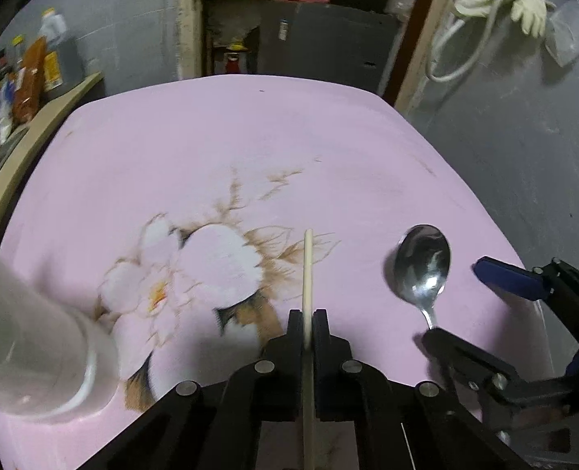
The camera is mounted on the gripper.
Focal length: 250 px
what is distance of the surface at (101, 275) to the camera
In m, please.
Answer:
approximately 0.118m
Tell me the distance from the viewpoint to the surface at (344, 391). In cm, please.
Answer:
approximately 6.7cm
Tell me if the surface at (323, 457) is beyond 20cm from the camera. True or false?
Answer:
false
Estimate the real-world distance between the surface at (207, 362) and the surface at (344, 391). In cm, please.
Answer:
approximately 6.6cm
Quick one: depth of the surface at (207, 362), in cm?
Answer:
approximately 10.1cm
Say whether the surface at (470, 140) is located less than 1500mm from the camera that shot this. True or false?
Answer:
true
